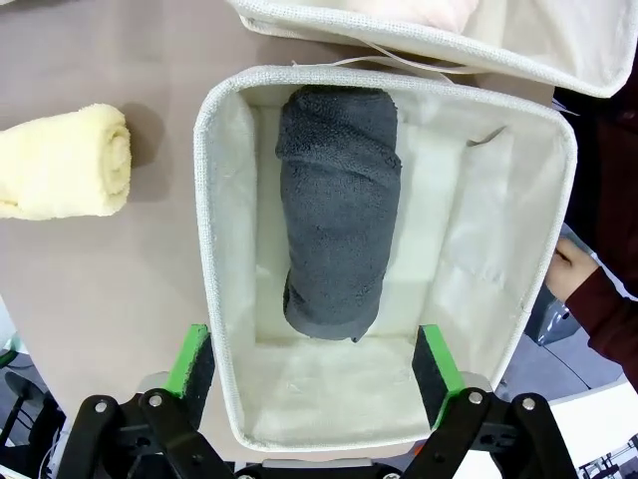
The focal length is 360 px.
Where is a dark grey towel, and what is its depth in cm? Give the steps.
Location: (337, 210)
Edges: (283, 211), (396, 216)
Size in pixels = √((396 - 283)² + (216 - 211)²) = 113 px
True size ≈ 7.7 cm
Depth = focal length · true size / size in pixels = 360 · 7.7 / 113 = 24.5 cm
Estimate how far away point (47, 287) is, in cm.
32.2
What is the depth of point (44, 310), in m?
0.34
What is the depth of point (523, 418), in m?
0.08
